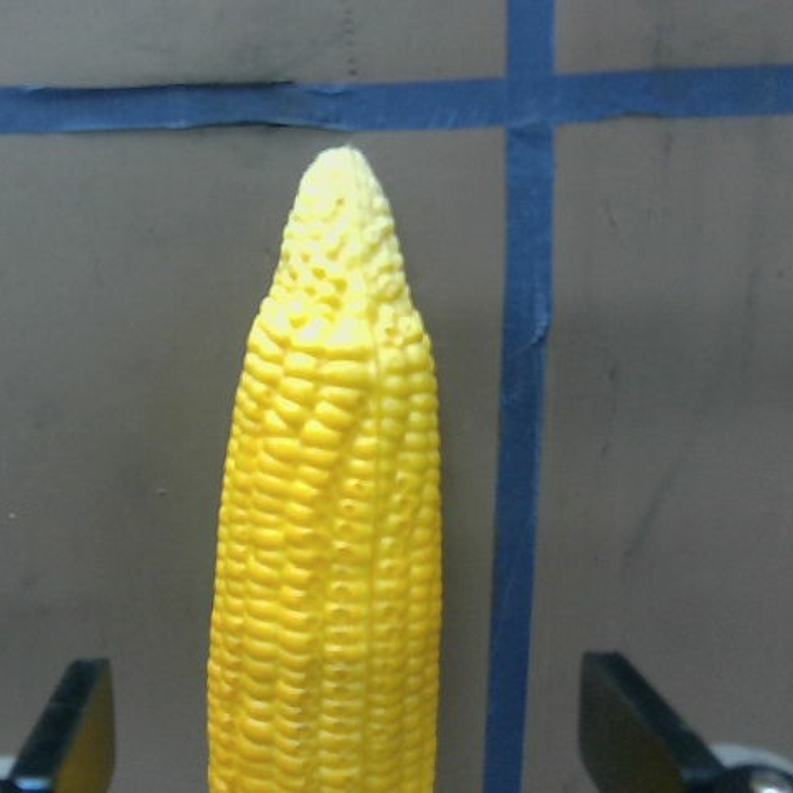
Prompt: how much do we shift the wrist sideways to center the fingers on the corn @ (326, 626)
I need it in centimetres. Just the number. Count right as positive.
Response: -0.4

